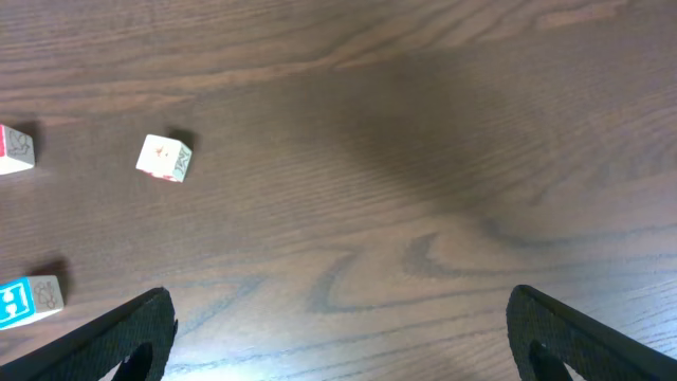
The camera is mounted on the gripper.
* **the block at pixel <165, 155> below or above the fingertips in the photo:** above
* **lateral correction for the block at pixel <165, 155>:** left
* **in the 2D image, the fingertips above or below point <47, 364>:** above
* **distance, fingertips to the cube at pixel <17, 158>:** 33cm
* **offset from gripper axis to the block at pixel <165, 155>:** 14cm to the left, then 2cm down
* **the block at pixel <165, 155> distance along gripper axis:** 20cm
